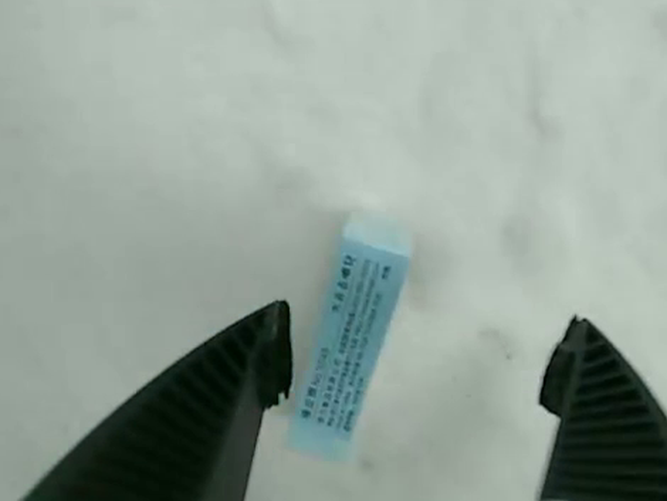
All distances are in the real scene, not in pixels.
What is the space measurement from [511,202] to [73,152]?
113mm

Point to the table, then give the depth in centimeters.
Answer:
(77, 88), 16.3 centimeters

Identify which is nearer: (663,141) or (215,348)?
(215,348)

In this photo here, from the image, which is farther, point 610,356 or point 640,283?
point 640,283

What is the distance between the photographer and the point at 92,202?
17.2cm

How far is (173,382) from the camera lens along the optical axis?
10.6cm

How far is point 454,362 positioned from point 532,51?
8.0cm

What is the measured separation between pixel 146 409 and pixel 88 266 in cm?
9.0

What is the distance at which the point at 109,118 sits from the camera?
0.540 feet

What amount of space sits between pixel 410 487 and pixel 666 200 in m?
0.102

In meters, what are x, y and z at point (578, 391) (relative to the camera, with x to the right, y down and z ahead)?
(0.041, 0.024, 0.107)

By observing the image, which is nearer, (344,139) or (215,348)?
(215,348)

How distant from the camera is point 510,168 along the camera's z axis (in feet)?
0.504

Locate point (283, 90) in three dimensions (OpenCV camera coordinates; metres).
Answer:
(-0.012, -0.039, 0.156)

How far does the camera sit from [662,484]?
3.38 inches

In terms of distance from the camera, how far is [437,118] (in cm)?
15.3

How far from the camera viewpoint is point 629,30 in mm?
142

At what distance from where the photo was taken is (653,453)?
0.301 feet
